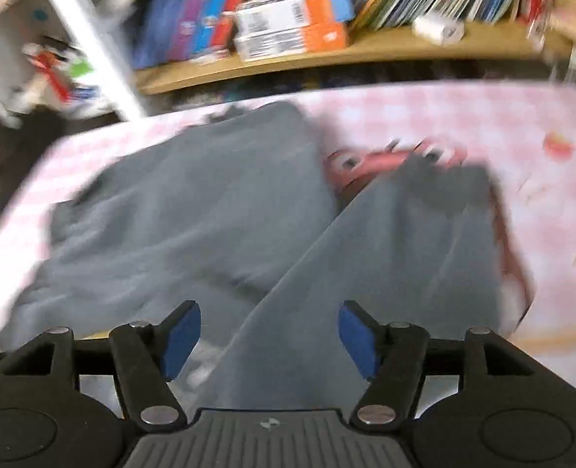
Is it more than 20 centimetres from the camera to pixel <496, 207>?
yes
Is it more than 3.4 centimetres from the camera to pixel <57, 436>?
yes
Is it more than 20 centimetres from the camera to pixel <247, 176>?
yes
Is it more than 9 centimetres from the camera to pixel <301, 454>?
no
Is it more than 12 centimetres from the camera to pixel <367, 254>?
yes
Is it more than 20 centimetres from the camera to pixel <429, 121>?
yes
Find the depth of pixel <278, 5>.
about 39.7 centimetres
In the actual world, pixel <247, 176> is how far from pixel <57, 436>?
about 30.4 centimetres
